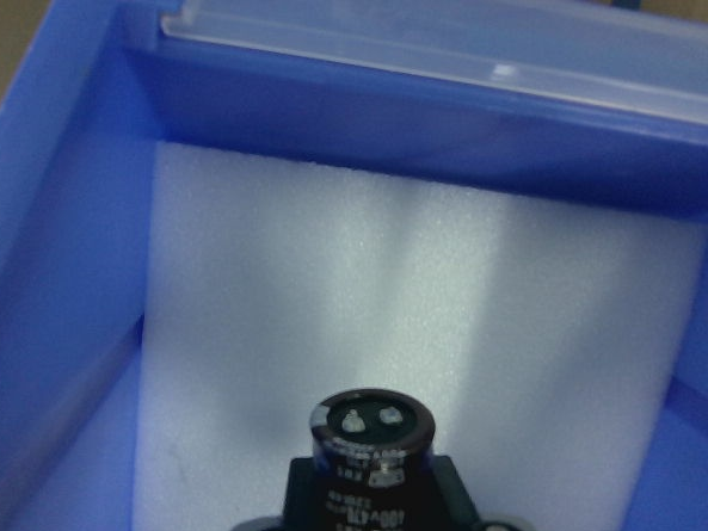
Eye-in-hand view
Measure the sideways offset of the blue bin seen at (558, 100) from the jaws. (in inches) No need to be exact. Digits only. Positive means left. -2
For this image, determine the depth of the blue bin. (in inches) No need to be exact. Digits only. 5
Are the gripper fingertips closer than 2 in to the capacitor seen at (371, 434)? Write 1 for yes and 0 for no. 1
